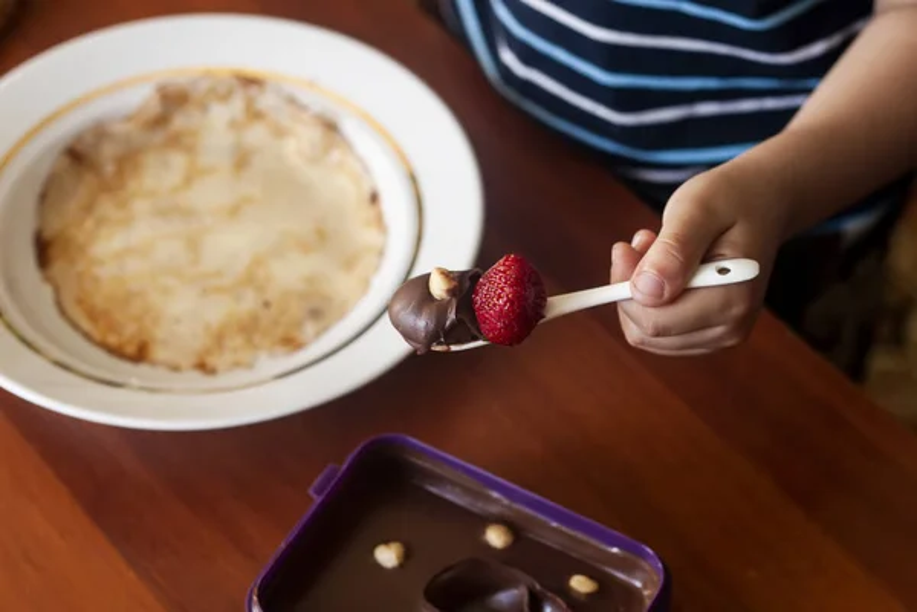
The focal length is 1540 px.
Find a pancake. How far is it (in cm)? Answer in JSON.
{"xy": [208, 227], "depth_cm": 73.5}
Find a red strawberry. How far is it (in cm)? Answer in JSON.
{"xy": [509, 300], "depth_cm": 54.4}
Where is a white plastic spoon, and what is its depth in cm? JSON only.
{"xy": [624, 292], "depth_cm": 57.2}
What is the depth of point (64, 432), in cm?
65.1
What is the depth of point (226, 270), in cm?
71.6
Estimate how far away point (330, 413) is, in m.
0.65
